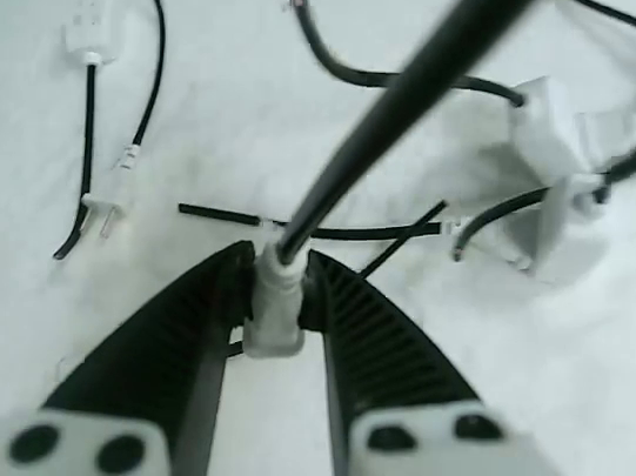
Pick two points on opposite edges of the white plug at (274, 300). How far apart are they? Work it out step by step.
Real size ≈ 1.2 cm
Opposite edges: (251, 299), (301, 302)
Size in pixels = √((301 - 251)² + (302 - 299)²) = 50 px
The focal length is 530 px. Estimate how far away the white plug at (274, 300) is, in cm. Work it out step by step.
Distance from the camera = focal length × real size / size in pixels = 530 × 1.2 / 50 = 12.7 cm
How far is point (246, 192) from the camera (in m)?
0.27
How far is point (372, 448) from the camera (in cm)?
7.4
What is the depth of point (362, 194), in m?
0.26
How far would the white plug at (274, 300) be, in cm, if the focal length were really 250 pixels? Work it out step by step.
Distance from the camera = focal length × real size / size in pixels = 250 × 1.2 / 50 = 6.0 cm
